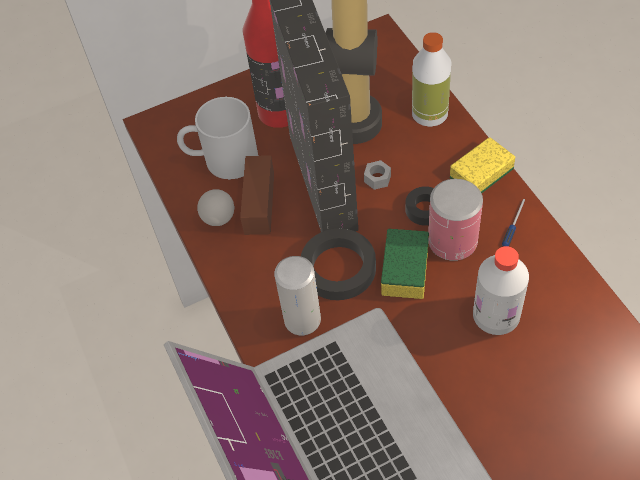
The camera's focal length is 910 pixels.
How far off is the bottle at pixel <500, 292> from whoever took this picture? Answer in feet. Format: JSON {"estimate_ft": 3.9}
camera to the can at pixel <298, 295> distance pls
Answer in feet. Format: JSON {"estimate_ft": 4.0}
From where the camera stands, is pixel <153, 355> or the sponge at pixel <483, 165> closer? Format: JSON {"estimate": "sponge at pixel <483, 165>"}
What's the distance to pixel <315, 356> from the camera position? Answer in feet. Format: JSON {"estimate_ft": 4.2}
